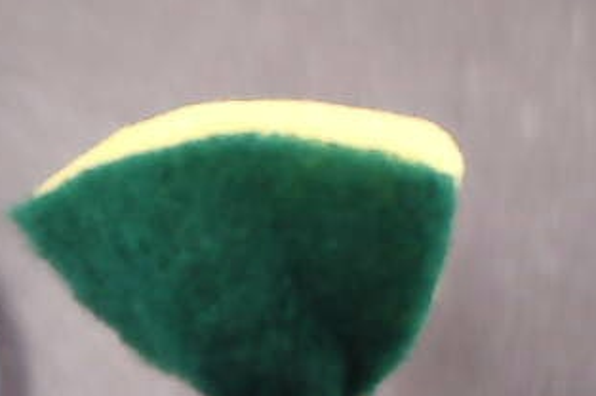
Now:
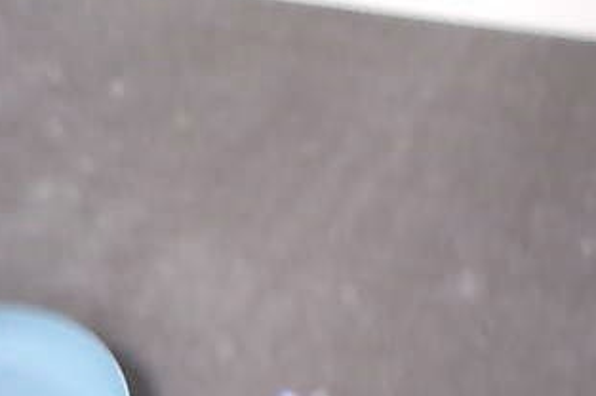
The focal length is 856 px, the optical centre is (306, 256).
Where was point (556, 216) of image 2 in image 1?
[495, 78]
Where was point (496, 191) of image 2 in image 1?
[426, 40]
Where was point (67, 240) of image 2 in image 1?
out of view
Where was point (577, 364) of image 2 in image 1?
[518, 274]
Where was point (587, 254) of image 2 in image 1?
[529, 131]
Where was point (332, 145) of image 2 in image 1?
out of view
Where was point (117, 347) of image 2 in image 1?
out of view
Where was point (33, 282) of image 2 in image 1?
out of view
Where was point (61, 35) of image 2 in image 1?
out of view
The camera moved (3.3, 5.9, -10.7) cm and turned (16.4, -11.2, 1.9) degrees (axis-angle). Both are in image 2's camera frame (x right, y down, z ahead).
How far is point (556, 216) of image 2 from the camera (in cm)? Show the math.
Match in image 1: (495, 78)
Lens distortion: small
Corrected for the turn = (495, 78) rotated by (-16.4, 11.2, -1.9) degrees = (674, 314)
Parallax in x = 674 - 556 = 118 px
Pixels from centre = 674 - 306 = 368 px
Depth = (focal length * move right - pixels from centre * move ahead) / parallax = (856 * 3.3 - 368 * (-10.7)) / 118 = (2824.8 - (-3937.6)) / 118 = 6762.4 / 118 = 57.3 cm
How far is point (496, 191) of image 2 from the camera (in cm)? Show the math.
Match in image 1: (426, 40)
Lens distortion: small
Corrected for the turn = (426, 40) rotated by (-16.4, 11.2, -1.9) degrees = (595, 279)
Parallax in x = 595 - 496 = 99 px
Pixels from centre = 595 - 306 = 289 px
Depth = (focal length * move right - pixels from centre * move ahead) / parallax = (856 * 3.3 - 289 * (-10.7)) / 99 = (2824.8 - (-3092.3)) / 99 = 5917.1 / 99 = 59.8 cm
